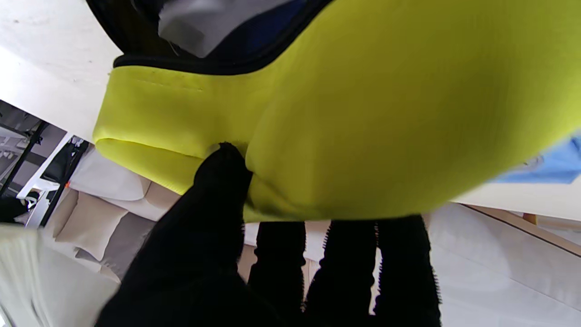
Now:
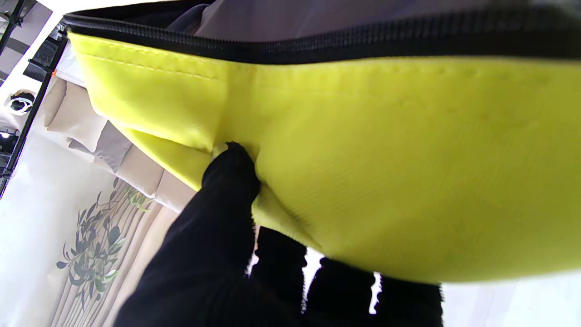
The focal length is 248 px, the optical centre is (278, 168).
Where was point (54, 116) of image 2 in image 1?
[63, 226]
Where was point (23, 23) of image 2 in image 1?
[42, 140]
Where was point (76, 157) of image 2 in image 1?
[82, 267]
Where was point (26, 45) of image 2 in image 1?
[44, 158]
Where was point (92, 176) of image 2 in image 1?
[97, 289]
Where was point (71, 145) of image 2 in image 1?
[77, 255]
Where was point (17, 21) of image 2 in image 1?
[38, 140]
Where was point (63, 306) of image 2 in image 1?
out of view
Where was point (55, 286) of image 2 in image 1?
out of view
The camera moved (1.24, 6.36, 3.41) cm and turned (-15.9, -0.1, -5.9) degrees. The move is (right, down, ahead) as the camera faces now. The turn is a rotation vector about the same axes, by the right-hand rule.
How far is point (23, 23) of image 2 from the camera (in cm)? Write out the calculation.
Match in image 1: (42, 140)
Lens distortion: too large to triangulate
Depth ≈ 111.3 cm
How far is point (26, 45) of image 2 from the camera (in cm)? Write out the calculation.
Match in image 1: (44, 158)
Lens distortion: too large to triangulate
Depth ≈ 114.0 cm
